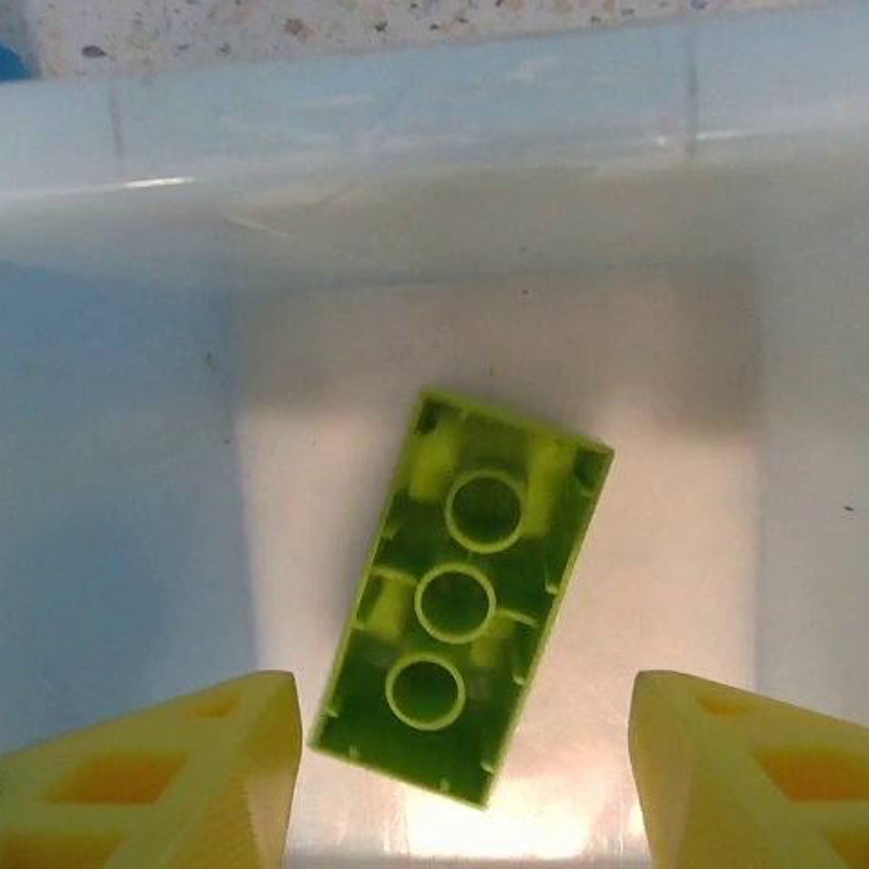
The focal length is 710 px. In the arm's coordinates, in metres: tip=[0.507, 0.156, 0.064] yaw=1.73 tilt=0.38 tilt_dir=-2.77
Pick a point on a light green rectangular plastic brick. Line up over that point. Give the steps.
Light green rectangular plastic brick: pixel (460, 598)
Where the gripper would land: (475, 641)
Gap right in the picture ≈ -0.003 m
Gap up in the picture ≈ 0.006 m
Picture right, in the arm's axes = (cos(yaw), sin(yaw)) = (cos(1.73), sin(1.73)) = (-0.159, 0.987)
Picture up, in the arm's axes = (-sin(yaw), cos(yaw)) = (-0.987, -0.159)
Move = gap right × picture right + gap up × picture up = -0.003 × (-0.159, 0.987) + 0.006 × (-0.987, -0.159) = (-0.005, -0.004) m
Goal = tip + move = (0.507, 0.156) + (-0.005, -0.004) = (0.502, 0.152) m
Length of the move = √((-0.005)² + (-0.004)²) = 0.006 m
Lined up to begin with (within 0.02 m)? 0.006 < 0.02, so yes
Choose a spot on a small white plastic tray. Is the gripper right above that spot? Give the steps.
Small white plastic tray: pixel (415, 163)
Where the gripper would land: (475, 641)
Gap right in the picture ≈ -0.001 m
Gap up in the picture ≈ 0.060 m
Picture right, in the arm's axes = (cos(yaw), sin(yaw)) = (cos(1.73), sin(1.73)) = (-0.159, 0.987)
Picture up, in the arm's axes = (-sin(yaw), cos(yaw)) = (-0.987, -0.159)
Move = gap right × picture right + gap up × picture up = -0.001 × (-0.159, 0.987) + 0.060 × (-0.987, -0.159) = (-0.059, -0.011) m
Goal = tip + move = (0.507, 0.156) + (-0.059, -0.011) = (0.448, 0.145) m
Length of the move = √((-0.059)² + (-0.011)²) = 0.060 m
Lined up (within 0.02 m)? 0.060 ≥ 0.02, so no
